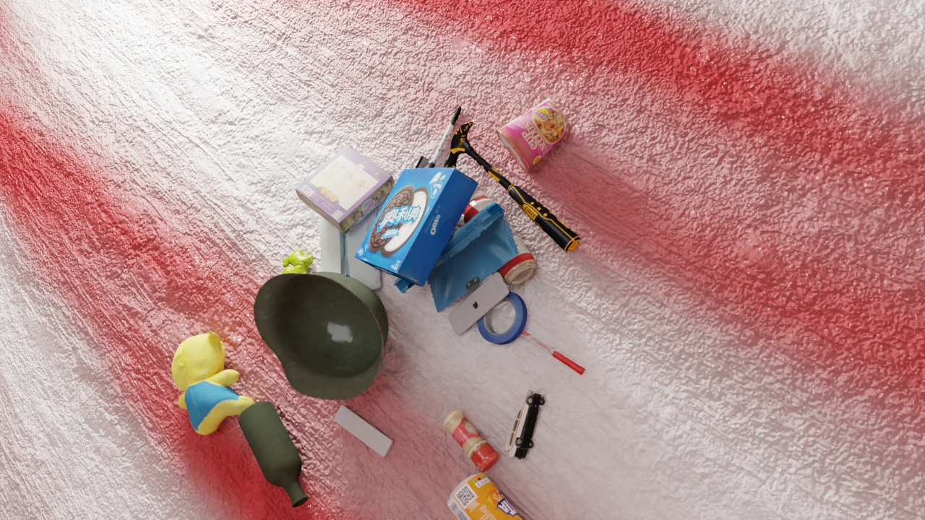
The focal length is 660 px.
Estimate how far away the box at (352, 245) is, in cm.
131.7
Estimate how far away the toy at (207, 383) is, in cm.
135.7
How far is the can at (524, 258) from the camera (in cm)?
116.5
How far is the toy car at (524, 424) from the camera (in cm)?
108.5
